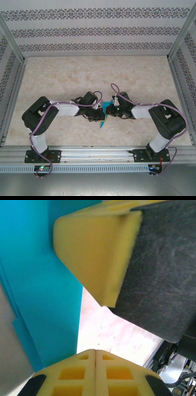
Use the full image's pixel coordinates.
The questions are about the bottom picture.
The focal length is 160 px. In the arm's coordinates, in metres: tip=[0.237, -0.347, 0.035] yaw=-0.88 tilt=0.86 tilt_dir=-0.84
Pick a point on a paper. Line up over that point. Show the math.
Paper: pixel (35, 281)
Going straight down, the gripper lands at: (75, 344)
Error right in the image ~ -0.019 m
Error up in the image ~ 0.047 m
Image right, in the arm's axes = (cos(yaw), sin(yaw)) = (cos(-0.88), sin(-0.88)) = (0.637, -0.771)
Image up, in the arm's axes = (-sin(yaw), cos(yaw)) = (0.771, 0.637)
Move = error right * image right + error up * image up = -0.019 * (0.637, -0.771) + 0.047 * (0.771, 0.637) = (0.024, 0.045) m
Goal = tip + move = (0.237, -0.347) + (0.024, 0.045) = (0.261, -0.302) m
Distance to move = sqrt(0.024**2 + 0.045**2) = 0.051 m
Lined up before the move (within 0.02 m)? 0.051 >= 0.02, so no
